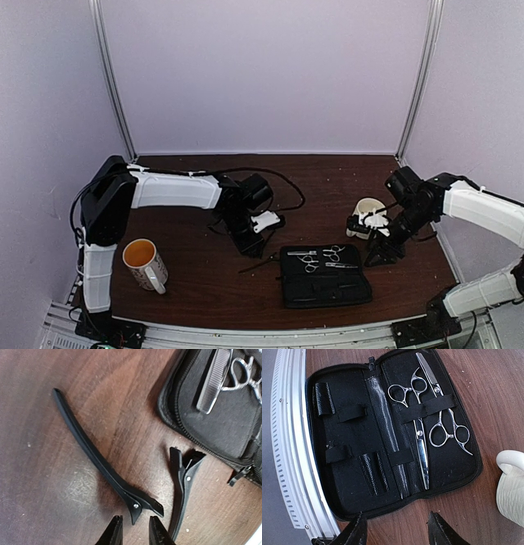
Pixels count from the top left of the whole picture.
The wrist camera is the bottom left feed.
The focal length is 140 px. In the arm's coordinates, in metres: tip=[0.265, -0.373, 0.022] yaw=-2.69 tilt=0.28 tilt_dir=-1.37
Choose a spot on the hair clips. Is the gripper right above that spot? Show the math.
Hair clips: at (98, 463)
Where the gripper would land: (135, 518)
Error right in the image ≈ -0.025 m
Error up in the image ≈ 0.045 m
Image right, in the arm's axes = (cos(yaw), sin(yaw)) = (cos(-2.69), sin(-2.69)) = (-0.900, -0.436)
Image up, in the arm's axes = (-sin(yaw), cos(yaw)) = (0.436, -0.900)
Move = error right * image right + error up * image up = -0.025 * (-0.900, -0.436) + 0.045 * (0.436, -0.900) = (0.042, -0.030) m
Goal = tip + move = (0.265, -0.373) + (0.042, -0.030) = (0.307, -0.403) m
Length of the move = sqrt(0.042^2 + (-0.030)^2) = 0.052 m
Lined up (within 0.02 m)? 0.052 >= 0.02, so no
